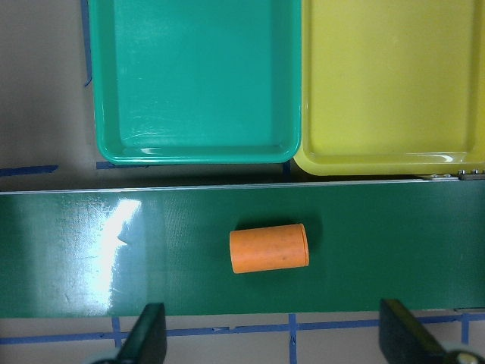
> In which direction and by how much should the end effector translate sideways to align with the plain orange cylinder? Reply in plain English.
To be in line with the plain orange cylinder, the fingertips should slide 0.7 in to the right.
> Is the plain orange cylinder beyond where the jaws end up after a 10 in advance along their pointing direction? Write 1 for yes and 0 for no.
0
